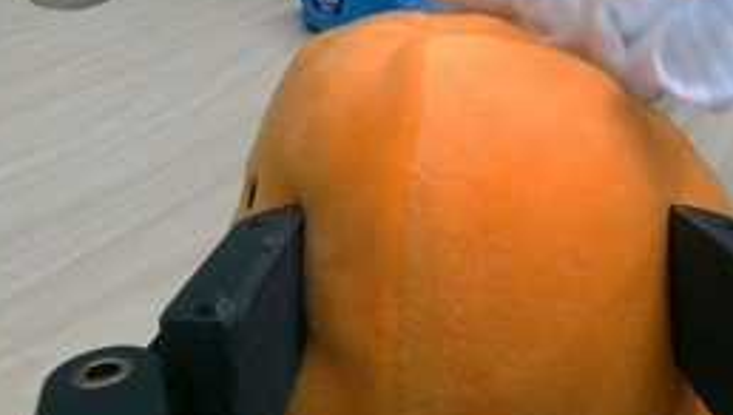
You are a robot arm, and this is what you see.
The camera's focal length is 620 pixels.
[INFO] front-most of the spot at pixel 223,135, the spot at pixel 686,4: The spot at pixel 686,4.
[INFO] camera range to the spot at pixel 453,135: 3 in.
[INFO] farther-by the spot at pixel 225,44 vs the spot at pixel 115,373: 13 in.
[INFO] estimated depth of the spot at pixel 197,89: 14 in.
